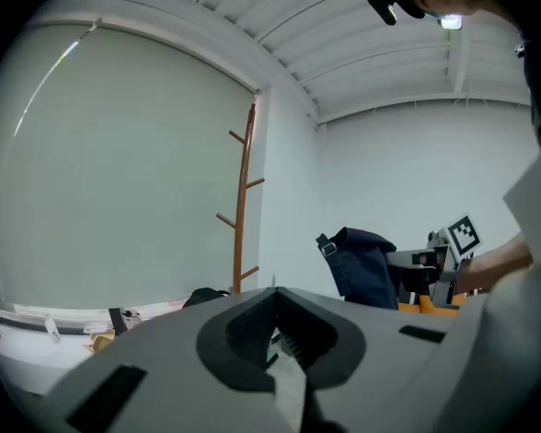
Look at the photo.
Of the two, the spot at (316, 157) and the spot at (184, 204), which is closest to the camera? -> the spot at (184, 204)
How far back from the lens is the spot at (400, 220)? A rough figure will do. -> around 4ft
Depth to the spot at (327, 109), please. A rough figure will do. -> around 5ft
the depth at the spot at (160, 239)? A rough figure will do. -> around 2ft
